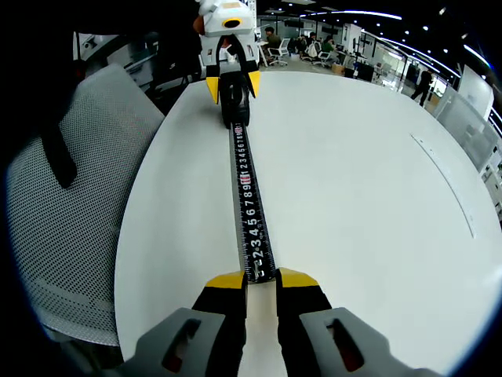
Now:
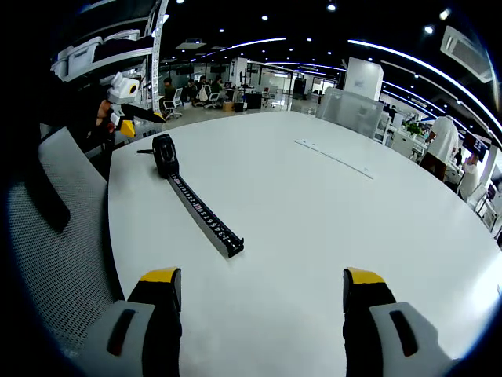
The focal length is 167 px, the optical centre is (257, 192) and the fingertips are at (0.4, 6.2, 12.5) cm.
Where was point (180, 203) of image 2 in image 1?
[228, 166]
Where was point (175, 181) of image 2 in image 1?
[235, 134]
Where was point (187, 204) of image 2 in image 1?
[234, 171]
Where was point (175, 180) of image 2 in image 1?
[237, 132]
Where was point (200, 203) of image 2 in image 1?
[251, 175]
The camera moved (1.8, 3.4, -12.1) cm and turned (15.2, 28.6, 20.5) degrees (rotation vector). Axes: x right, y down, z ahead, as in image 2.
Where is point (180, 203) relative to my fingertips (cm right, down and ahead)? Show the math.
In image 1: (228, 166)
Lens distortion: too large to triangulate
Depth: about 27.3 cm
Right of the camera: about -13.8 cm
Down from the camera: about 2.0 cm
From the fingertips = (right, down, depth) - fingertips = (-13.8, 2.0, 27.3) - (0.4, 6.2, 12.5) = (-14.2, -4.2, 14.8) cm
Would the fingertips close on that exact spot? no
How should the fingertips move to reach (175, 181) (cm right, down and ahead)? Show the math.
In image 1: (235, 134)
Lens distortion: too large to triangulate
Depth: about 30.5 cm
Right of the camera: about -16.6 cm
Down from the camera: about -2.2 cm
From the fingertips = (right, down, depth) - fingertips = (-16.6, -2.2, 30.5) - (0.4, 6.2, 12.5) = (-17.0, -8.4, 18.0) cm
Would the fingertips close on that exact spot? no
